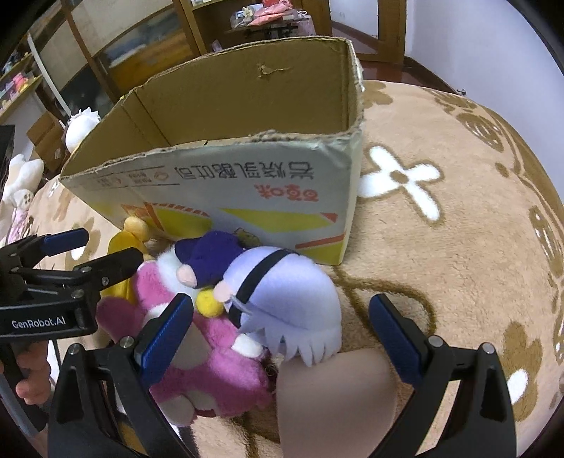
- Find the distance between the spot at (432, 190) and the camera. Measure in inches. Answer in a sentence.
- It's about 6.2 inches away.
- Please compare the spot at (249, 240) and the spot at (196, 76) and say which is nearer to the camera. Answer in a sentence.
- It looks like the spot at (249, 240) is nearer.
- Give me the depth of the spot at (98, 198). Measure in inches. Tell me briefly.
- Approximately 5.0 inches.
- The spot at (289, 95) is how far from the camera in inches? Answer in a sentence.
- That's 6.9 inches.
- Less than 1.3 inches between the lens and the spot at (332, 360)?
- no
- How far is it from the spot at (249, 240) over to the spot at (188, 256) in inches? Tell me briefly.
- Roughly 1.5 inches.
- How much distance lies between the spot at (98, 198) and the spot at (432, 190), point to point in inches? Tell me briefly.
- 11.2 inches or so.
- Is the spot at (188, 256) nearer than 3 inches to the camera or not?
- no
